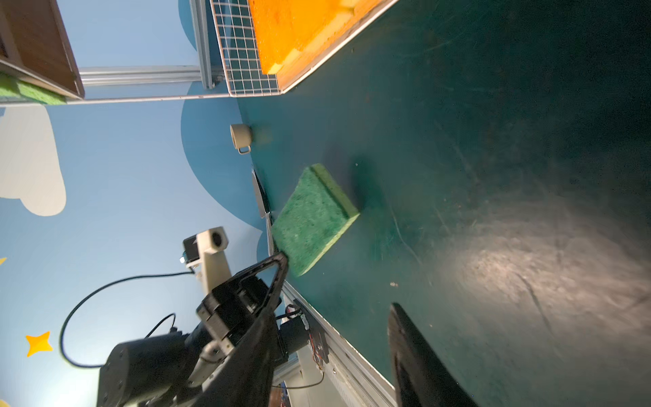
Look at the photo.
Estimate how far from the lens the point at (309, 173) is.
roughly 9.8 in
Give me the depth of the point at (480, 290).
roughly 5.6 in
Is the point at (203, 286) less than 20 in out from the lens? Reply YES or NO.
YES
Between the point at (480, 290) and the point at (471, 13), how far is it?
roughly 5.7 in
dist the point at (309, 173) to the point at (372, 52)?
roughly 4.8 in
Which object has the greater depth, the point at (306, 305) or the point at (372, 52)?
the point at (306, 305)
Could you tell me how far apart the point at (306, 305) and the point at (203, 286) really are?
roughly 12.2 in
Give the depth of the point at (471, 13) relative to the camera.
roughly 4.5 in
